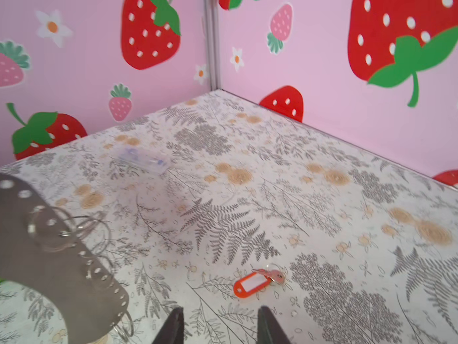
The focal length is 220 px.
the red-orange tag offset from gripper (L/R): right: 4.3 cm
jaw tips to the red-orange tag forward along the tool axis: 13.3 cm
